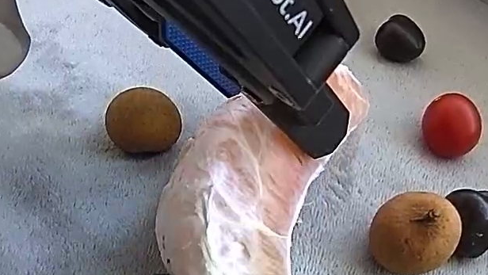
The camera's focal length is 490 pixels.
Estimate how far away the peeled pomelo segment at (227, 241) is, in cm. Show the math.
Real size ≈ 3.5 cm
Edges: (155, 227), (290, 254)
Size in pixels = sqrt((290 - 155)^2 + (254 - 227)^2) = 138 px
Depth = focal length * real size / size in pixels = 490 * 3.5 / 138 = 12.4 cm
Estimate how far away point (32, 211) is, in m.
0.158
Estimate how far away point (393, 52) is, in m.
0.219
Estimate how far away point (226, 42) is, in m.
0.071
